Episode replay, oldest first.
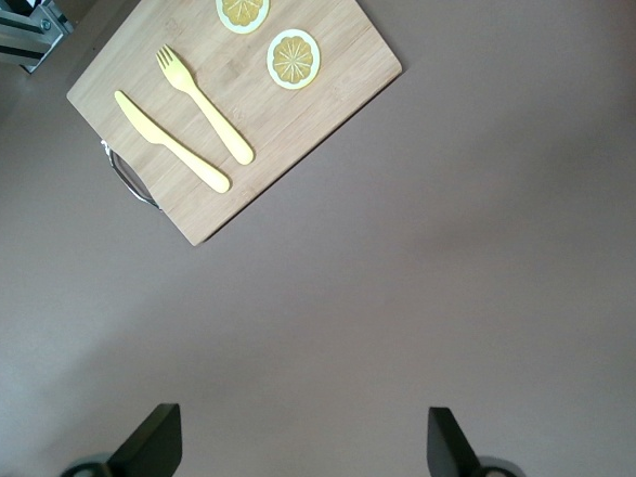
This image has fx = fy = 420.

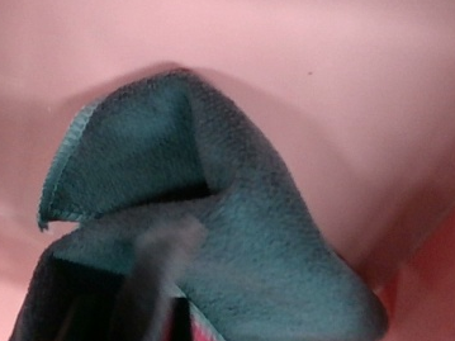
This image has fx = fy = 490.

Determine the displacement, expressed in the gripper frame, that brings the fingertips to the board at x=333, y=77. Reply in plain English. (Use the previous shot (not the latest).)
Head 1.1 cm to the right, 22.3 cm up and 31.2 cm forward.

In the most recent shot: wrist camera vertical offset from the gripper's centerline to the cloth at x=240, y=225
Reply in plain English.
Nudge it 3.6 cm up.

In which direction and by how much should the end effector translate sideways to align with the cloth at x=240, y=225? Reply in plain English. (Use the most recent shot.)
3.4 cm to the right or so.

